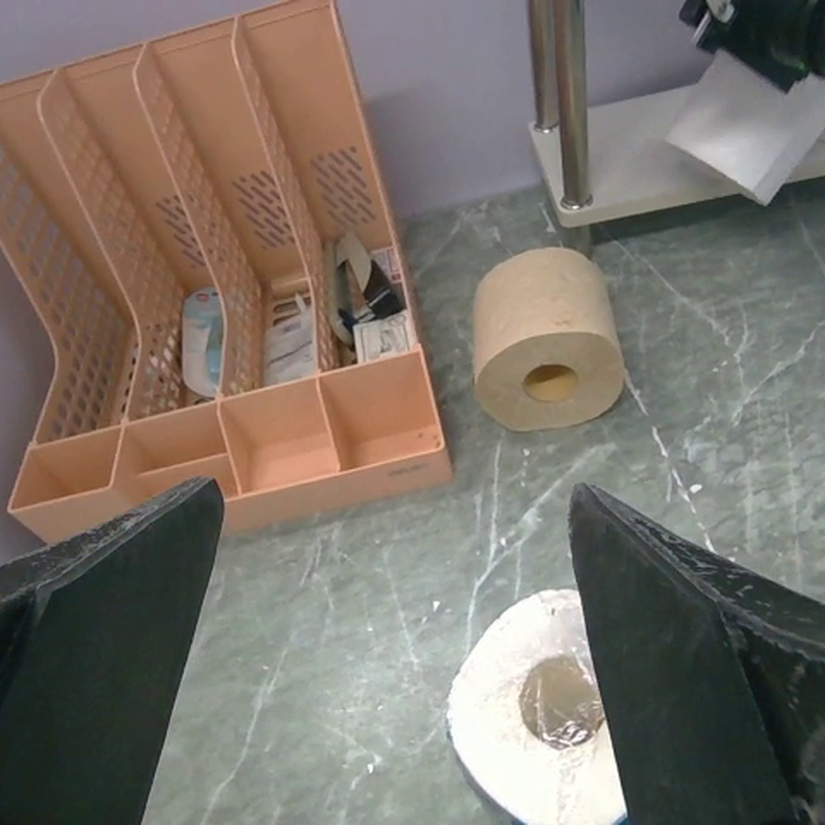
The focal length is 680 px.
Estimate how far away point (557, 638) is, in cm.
32.3
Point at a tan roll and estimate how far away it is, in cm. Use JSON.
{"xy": [549, 361], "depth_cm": 49.5}
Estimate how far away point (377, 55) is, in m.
0.692
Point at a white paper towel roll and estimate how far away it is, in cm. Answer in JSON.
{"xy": [526, 721], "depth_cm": 30.4}
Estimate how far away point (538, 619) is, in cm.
33.1
